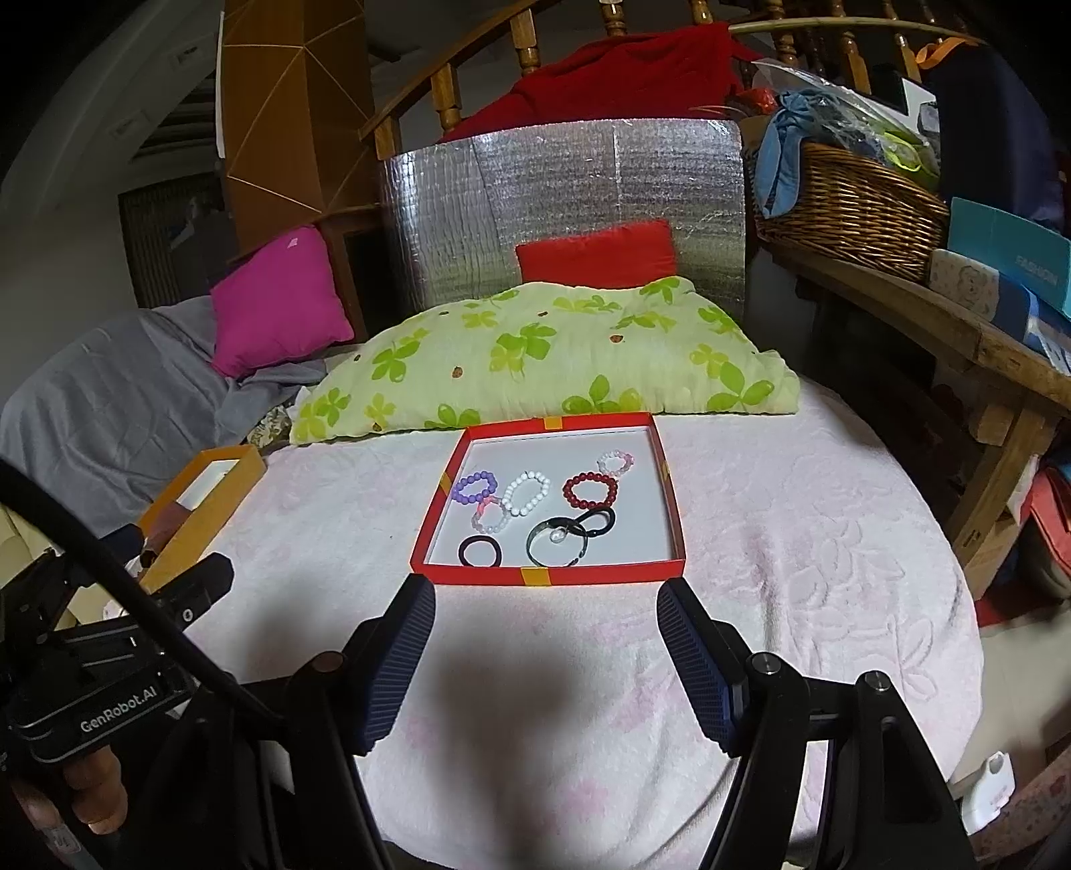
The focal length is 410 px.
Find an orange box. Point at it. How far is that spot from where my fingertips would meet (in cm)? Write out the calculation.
Where the fingertips would meet: pixel (545, 584), depth: about 12.9 cm
Orange box: pixel (644, 506), depth: about 44.8 cm
Forward = object depth - fingertip depth = 44.8 - 12.9 = 31.9 cm
Right of the fingertips: about 11.3 cm
Down from the fingertips: about 0.3 cm
Straight-line distance = sqrt(forward^2 + right^2 + down^2) = sqrt(31.9^2 + 11.3^2 + 0.3^2) = 33.8 cm
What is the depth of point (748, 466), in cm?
48.8
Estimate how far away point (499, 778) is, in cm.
24.4
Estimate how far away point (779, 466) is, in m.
0.479
